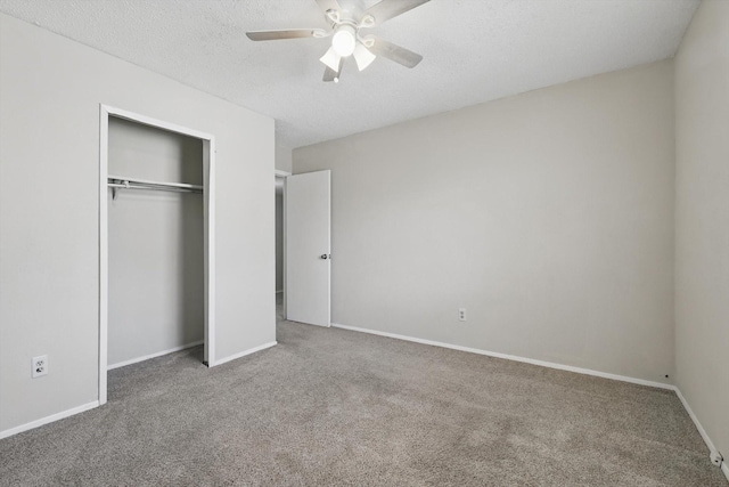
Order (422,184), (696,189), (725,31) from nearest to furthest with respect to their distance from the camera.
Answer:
(725,31), (696,189), (422,184)

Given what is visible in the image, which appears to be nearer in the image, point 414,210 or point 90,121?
point 90,121

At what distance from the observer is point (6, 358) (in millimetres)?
1952

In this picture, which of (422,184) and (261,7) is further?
(422,184)

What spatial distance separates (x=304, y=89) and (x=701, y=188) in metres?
2.91

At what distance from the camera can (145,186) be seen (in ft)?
10.1

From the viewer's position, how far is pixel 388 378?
277cm

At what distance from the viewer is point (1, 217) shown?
1940mm

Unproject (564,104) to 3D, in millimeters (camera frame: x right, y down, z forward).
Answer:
(1738, -1208, 2877)

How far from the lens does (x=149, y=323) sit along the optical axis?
3.26m

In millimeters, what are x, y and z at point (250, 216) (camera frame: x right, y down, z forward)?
(-1172, -280, 3387)

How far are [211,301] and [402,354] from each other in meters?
1.91

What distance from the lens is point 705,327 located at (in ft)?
6.18

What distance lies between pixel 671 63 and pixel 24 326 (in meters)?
4.76

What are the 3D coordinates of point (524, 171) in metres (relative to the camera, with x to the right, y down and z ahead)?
(1.49, -0.67, 3.08)

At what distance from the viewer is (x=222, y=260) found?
314 centimetres

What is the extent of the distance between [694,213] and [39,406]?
427 cm

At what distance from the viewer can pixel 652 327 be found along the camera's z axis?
2562mm

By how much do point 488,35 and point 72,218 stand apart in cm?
301

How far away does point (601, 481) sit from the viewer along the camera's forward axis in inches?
61.8

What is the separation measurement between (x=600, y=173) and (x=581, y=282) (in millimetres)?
915

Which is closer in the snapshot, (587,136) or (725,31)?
(725,31)

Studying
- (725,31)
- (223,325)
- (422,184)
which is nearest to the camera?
(725,31)
